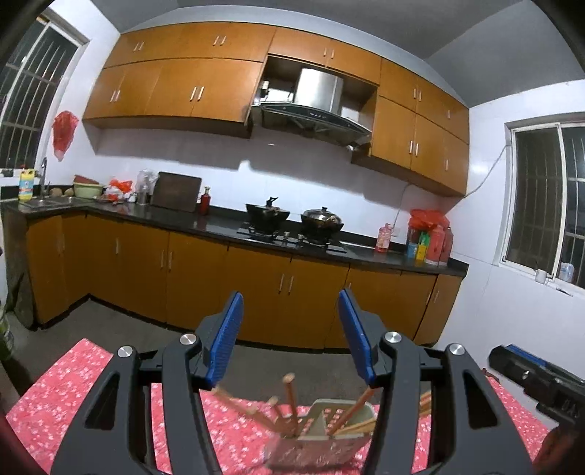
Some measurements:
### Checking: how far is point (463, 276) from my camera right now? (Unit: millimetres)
1548 millimetres

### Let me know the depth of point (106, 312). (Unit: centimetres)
118.8 centimetres

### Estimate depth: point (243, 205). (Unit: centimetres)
180.9 centimetres

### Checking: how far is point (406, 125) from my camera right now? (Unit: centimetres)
149.3 centimetres

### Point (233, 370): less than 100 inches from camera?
yes

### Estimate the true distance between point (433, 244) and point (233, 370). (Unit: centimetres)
183.2 centimetres

